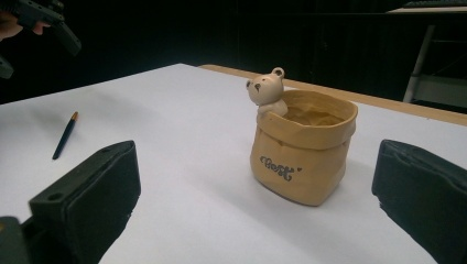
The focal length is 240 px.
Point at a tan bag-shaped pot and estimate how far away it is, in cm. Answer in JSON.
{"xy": [300, 151], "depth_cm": 17.6}
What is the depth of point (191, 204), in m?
0.21
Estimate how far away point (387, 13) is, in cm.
89.7
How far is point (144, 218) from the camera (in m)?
0.20
